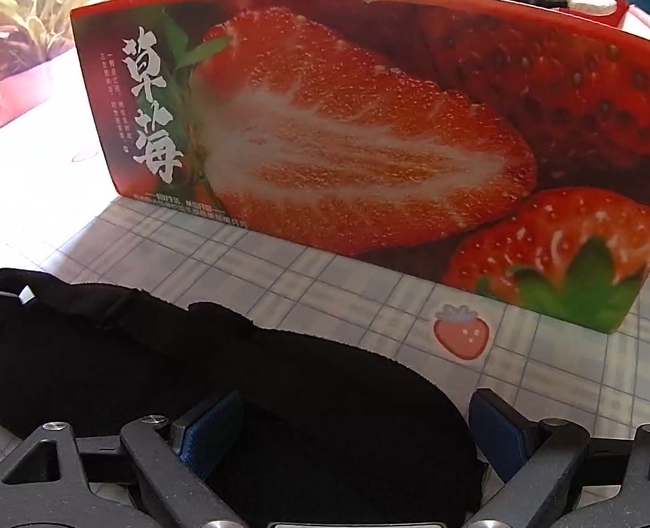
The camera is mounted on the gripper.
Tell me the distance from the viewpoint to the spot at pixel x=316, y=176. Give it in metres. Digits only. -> 0.199
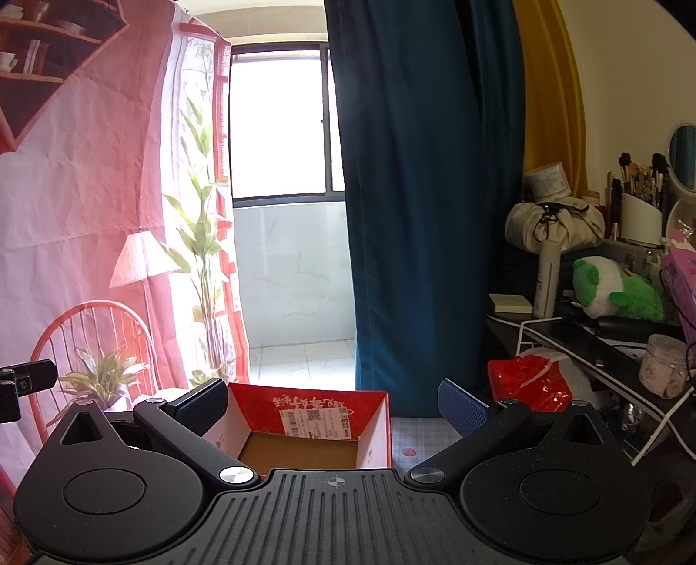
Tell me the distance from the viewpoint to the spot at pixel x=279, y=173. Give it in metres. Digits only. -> 2.142
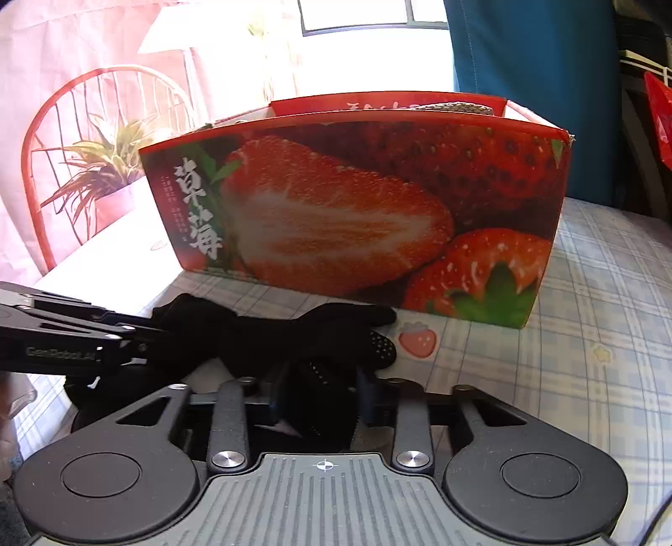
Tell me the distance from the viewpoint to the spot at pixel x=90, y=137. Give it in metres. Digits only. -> 0.398
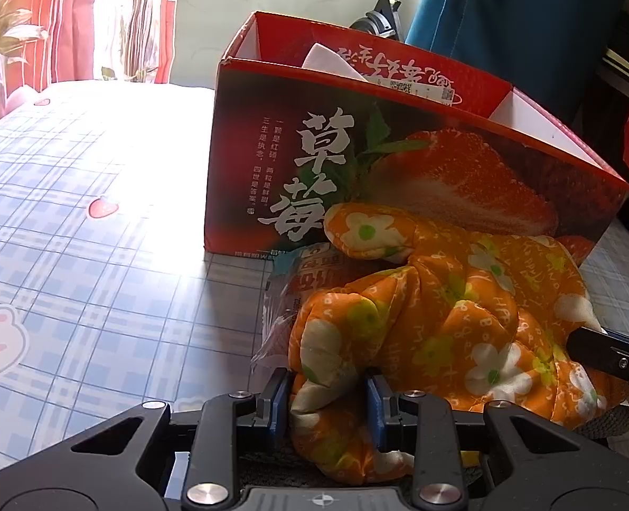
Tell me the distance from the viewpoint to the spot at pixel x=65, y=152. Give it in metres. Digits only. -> 0.314
